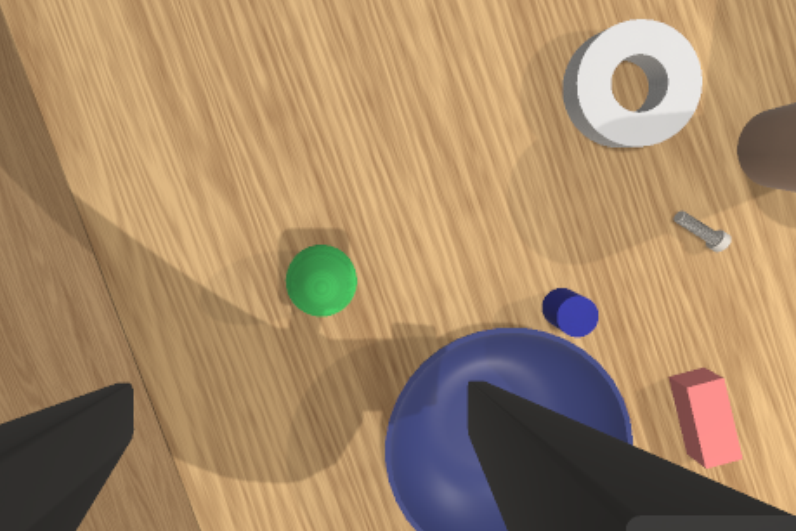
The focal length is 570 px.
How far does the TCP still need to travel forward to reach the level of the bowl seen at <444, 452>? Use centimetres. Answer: 18.8 centimetres.
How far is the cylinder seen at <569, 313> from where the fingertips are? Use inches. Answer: 8.7 inches.
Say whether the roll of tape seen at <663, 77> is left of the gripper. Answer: No.
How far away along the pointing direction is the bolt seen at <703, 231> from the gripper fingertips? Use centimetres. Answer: 18.3 centimetres.
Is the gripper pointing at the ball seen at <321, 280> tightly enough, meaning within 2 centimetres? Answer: Yes.
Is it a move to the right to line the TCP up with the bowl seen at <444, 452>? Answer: Yes.
